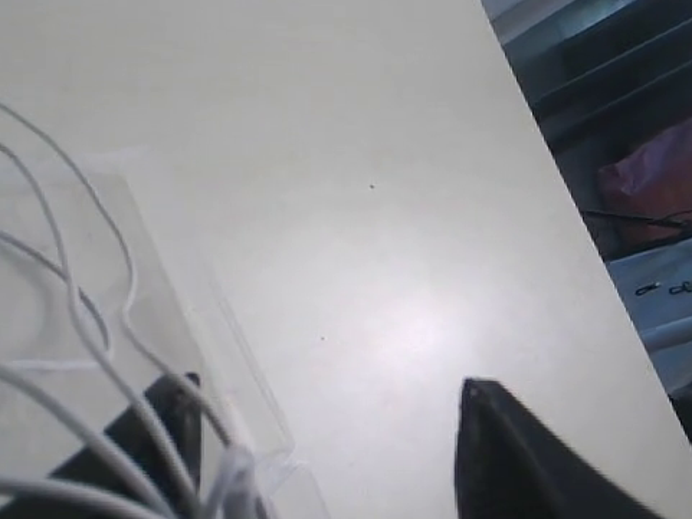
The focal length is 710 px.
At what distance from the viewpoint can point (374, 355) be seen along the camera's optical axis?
0.863 feet

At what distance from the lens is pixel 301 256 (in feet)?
0.827

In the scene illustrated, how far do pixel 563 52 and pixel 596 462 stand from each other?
346.6 centimetres

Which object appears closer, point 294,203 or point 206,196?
point 206,196

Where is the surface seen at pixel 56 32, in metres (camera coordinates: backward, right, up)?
(-0.204, -0.084, 0.066)

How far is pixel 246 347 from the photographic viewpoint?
0.706ft

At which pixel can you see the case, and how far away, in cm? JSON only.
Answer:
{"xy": [210, 344], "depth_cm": 20.4}

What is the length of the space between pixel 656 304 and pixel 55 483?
71.89 inches

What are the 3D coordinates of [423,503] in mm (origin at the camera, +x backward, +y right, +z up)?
(-252, 27, -85)

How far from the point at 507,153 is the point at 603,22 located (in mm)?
3388

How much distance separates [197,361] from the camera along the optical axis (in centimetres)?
19.9

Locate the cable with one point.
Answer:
(104, 361)

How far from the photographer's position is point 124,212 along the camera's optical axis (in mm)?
198

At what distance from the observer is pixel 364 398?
24.9cm

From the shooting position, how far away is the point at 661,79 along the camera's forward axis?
1935 millimetres

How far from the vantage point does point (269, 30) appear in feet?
0.959

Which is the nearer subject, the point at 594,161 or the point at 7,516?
the point at 7,516

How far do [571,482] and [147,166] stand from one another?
16.2 cm
